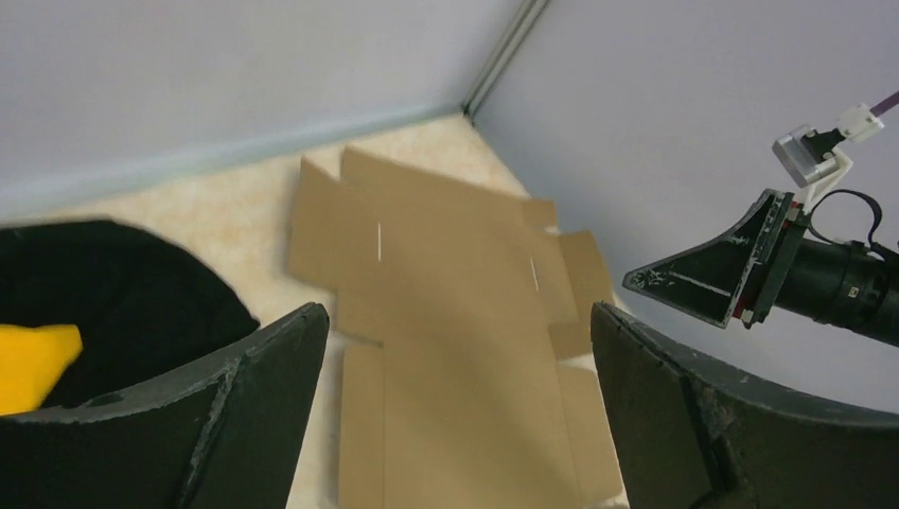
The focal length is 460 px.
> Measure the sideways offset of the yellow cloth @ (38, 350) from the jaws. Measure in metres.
0.309 m to the left, approximately.
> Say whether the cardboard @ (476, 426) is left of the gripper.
No.
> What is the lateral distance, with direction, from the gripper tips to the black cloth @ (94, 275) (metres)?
Just about 0.332 m to the left.
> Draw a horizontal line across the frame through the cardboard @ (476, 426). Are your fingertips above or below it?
In the frame, the fingertips are above the cardboard @ (476, 426).
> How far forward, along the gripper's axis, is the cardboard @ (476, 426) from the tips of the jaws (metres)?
The cardboard @ (476, 426) is 0.110 m ahead.
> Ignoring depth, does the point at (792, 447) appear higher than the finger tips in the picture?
No.
